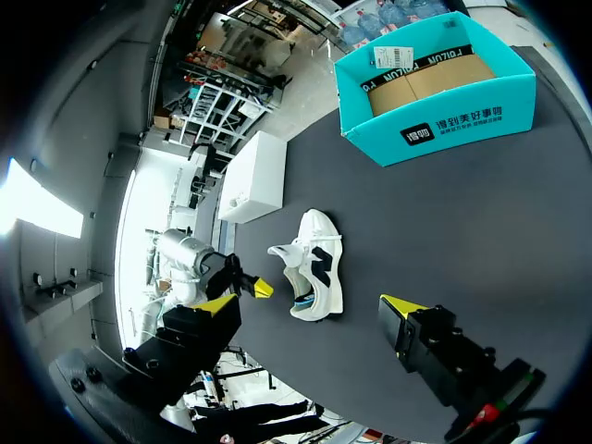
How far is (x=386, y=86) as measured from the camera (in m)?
0.42

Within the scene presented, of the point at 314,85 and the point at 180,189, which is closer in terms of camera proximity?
the point at 314,85

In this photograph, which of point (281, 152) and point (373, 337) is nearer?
point (373, 337)

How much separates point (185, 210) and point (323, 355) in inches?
152.36

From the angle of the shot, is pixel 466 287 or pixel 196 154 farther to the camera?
pixel 196 154

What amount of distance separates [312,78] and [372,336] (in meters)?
3.19

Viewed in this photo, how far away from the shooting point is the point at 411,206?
1.198ft

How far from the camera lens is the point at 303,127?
2196 millimetres

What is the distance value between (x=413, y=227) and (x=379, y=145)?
17.7cm

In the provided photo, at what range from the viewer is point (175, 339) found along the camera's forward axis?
0.179 ft

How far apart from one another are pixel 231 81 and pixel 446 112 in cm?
333.6

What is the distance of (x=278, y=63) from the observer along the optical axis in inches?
134.17

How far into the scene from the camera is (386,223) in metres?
0.41

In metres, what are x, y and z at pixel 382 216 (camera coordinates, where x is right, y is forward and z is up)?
(0.163, 0.414, 0.024)

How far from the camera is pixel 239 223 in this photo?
3.384ft

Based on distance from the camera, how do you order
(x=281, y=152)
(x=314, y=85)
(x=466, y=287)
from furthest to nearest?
1. (x=314, y=85)
2. (x=281, y=152)
3. (x=466, y=287)

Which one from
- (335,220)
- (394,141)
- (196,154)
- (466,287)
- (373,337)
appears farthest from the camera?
(196,154)

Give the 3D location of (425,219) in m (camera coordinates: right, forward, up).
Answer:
(0.230, 0.337, 0.016)

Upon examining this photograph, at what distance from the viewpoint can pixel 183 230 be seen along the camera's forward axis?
135.52 inches

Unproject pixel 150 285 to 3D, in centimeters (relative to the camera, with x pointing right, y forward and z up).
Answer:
(-131.0, 114.3, -47.3)

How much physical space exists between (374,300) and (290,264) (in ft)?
0.66

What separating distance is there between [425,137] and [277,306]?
671mm

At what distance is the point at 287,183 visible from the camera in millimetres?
724
